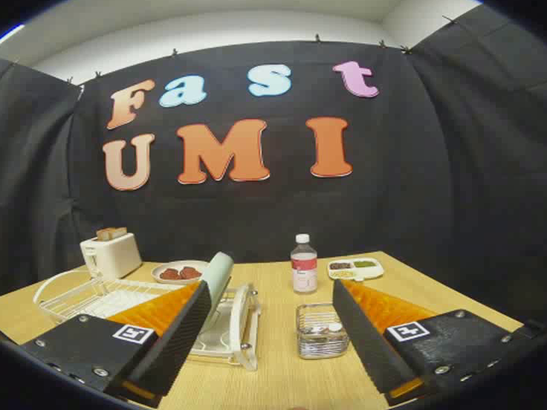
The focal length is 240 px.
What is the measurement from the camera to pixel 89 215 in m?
0.848

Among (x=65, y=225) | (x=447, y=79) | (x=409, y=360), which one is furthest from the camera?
(x=65, y=225)

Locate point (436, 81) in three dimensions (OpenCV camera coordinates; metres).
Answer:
(0.711, -0.601, 0.736)

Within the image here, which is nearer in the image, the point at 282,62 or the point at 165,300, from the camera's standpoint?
the point at 165,300

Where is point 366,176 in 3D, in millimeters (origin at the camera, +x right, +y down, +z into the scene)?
(333, -115, 818)

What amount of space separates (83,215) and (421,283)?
1278 mm

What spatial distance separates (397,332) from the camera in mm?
71

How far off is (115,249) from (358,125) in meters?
0.949

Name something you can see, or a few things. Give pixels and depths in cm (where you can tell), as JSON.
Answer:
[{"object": "pale plate", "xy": [219, 274]}, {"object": "small wire basket", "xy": [320, 330]}, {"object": "toaster", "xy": [109, 253], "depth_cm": 58.2}, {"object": "wooden tabletop", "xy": [273, 376], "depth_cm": 24.6}, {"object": "bottle", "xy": [305, 264], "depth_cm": 51.2}, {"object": "white dish rack", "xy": [109, 295], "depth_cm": 47.3}]

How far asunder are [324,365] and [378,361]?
272 mm

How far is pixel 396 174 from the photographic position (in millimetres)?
816

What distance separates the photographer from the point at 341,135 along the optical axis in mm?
812

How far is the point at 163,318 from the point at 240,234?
74.8cm

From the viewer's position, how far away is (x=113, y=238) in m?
0.640

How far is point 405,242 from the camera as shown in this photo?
81.6 cm

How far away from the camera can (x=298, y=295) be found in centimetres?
52.4

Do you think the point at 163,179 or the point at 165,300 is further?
the point at 163,179

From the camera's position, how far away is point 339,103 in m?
0.808
